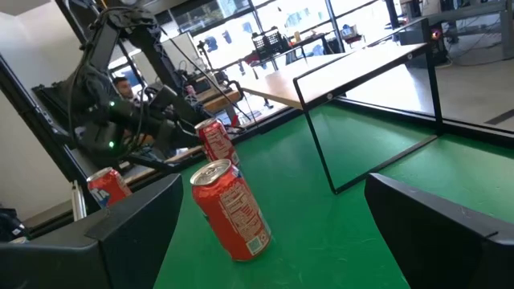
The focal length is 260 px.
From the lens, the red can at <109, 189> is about 0.47 metres away.
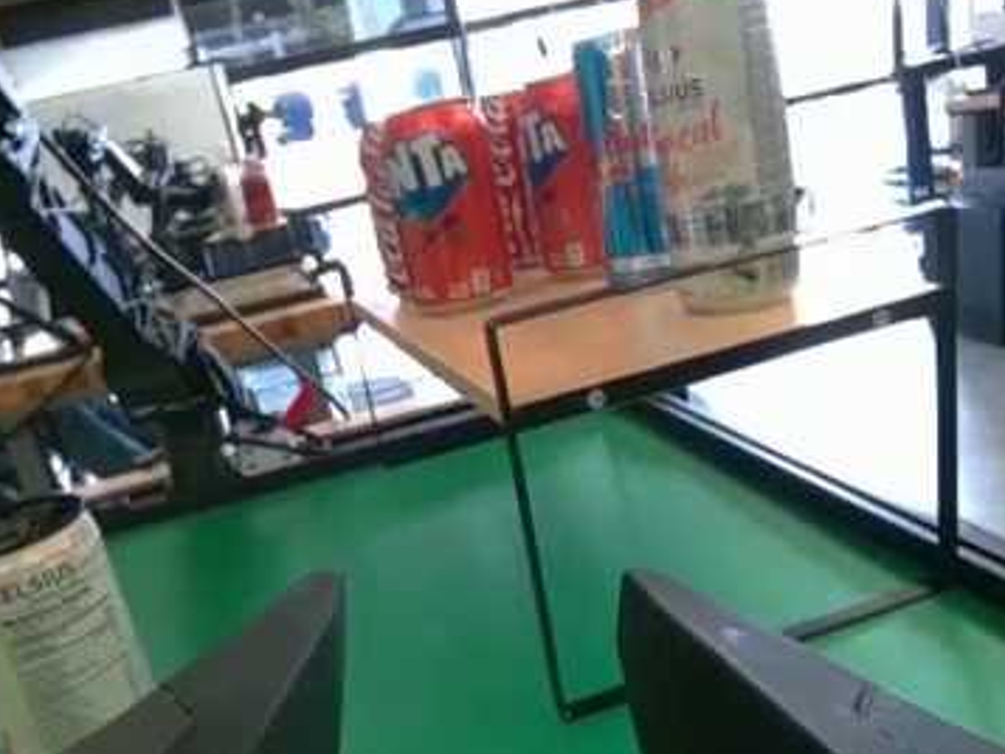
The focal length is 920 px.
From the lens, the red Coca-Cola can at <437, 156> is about 0.54 metres away.
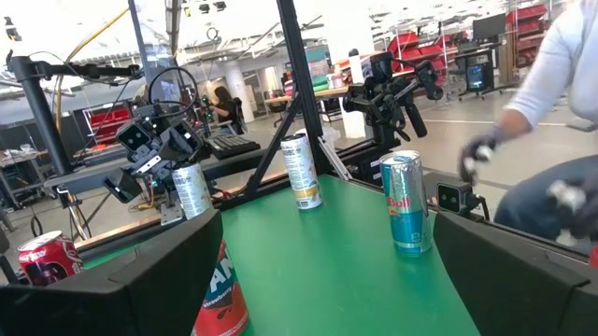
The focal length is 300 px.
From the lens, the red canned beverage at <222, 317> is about 0.33 metres away.
